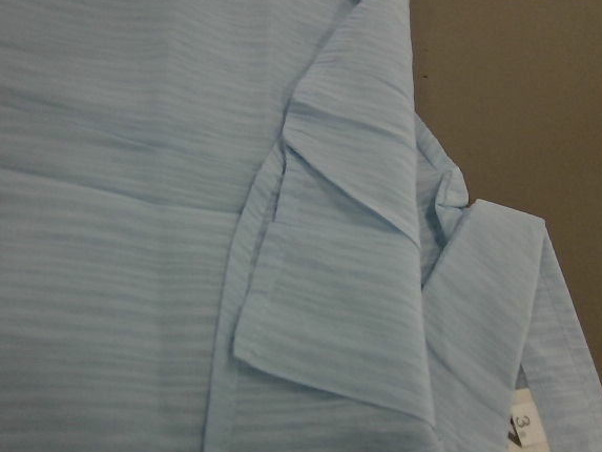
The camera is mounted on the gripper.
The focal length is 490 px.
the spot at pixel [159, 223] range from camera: 0.178 m
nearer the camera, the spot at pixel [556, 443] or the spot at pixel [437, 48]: the spot at pixel [556, 443]
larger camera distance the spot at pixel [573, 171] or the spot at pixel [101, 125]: the spot at pixel [573, 171]
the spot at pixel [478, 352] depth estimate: 0.196 m
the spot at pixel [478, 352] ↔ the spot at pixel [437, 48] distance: 0.174 m
